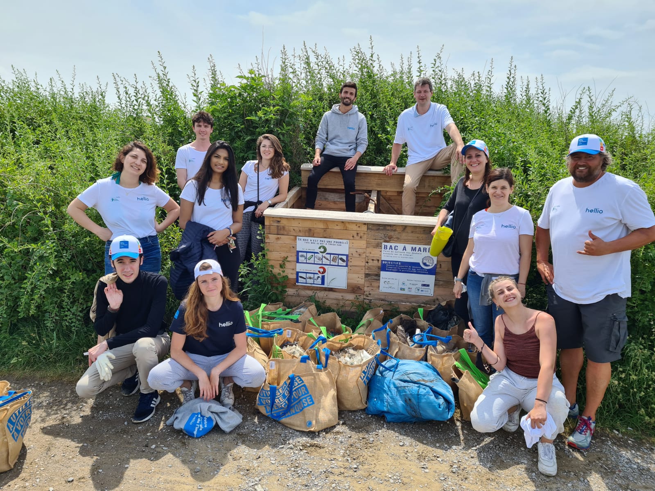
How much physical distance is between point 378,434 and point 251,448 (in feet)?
3.33

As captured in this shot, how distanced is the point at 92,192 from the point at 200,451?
2533 millimetres

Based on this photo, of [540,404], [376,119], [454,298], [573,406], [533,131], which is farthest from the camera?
[376,119]

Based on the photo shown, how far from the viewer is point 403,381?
3.86 m

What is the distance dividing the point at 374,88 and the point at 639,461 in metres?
7.13

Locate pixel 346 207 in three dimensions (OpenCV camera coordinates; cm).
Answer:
(28, -57, 695)

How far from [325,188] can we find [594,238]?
4.55 m

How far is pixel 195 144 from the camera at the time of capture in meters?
5.71

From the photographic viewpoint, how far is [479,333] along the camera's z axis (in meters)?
4.12

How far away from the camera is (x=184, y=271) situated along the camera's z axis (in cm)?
461

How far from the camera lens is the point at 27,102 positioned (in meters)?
8.84

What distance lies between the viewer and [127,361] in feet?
13.4

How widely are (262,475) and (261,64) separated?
23.1 feet

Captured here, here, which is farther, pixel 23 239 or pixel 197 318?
pixel 23 239

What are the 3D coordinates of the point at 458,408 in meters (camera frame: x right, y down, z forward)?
(1.16, 1.44, 4.07)

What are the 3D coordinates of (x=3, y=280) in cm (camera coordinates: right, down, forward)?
(-362, 40, 514)

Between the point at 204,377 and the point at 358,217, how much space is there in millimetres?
2446

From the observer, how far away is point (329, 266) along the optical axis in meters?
5.39

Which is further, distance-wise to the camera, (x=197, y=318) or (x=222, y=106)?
(x=222, y=106)

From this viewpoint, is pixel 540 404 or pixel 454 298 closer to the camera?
pixel 540 404

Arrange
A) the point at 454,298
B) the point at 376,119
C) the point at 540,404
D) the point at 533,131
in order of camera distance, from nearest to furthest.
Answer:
the point at 540,404
the point at 454,298
the point at 533,131
the point at 376,119

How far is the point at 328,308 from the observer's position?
5.44m

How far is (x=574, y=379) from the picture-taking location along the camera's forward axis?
3.83 metres
